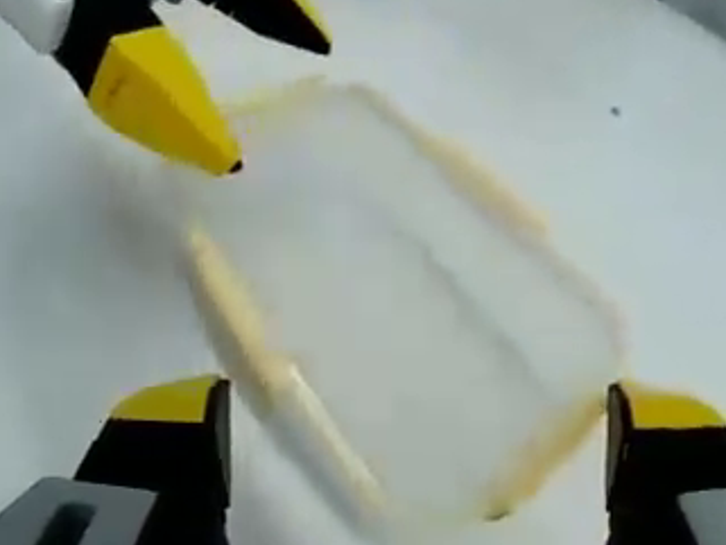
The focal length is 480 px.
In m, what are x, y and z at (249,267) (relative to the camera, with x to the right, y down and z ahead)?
(-0.055, -0.001, 0.230)

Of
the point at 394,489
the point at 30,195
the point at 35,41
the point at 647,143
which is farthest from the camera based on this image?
the point at 647,143

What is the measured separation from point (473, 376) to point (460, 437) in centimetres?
3.0

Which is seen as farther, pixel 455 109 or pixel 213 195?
pixel 455 109

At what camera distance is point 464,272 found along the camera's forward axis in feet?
0.80

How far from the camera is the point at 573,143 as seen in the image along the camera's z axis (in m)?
0.33

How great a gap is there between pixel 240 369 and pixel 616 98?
402mm

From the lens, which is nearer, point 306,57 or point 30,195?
point 30,195

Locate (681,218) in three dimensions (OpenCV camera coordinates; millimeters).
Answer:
(231, -30, 293)

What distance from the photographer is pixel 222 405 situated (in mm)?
110

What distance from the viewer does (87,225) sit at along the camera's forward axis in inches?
9.00

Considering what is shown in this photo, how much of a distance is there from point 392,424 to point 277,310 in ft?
0.24

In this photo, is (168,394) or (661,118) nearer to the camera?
(168,394)

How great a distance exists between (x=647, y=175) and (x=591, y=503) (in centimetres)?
25.9

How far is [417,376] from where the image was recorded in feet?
0.68

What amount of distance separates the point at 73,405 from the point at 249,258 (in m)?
0.11

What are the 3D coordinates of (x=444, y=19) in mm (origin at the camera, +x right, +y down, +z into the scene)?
(81, -257, 435)

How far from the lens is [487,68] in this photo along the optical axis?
0.38 metres

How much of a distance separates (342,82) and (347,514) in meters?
0.28

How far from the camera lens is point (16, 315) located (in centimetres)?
19.0

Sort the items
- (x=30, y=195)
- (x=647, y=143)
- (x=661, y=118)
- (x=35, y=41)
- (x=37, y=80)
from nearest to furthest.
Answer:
(x=35, y=41) → (x=30, y=195) → (x=37, y=80) → (x=647, y=143) → (x=661, y=118)

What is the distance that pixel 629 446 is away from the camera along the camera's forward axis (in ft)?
0.26

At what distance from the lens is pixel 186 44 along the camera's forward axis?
343 millimetres
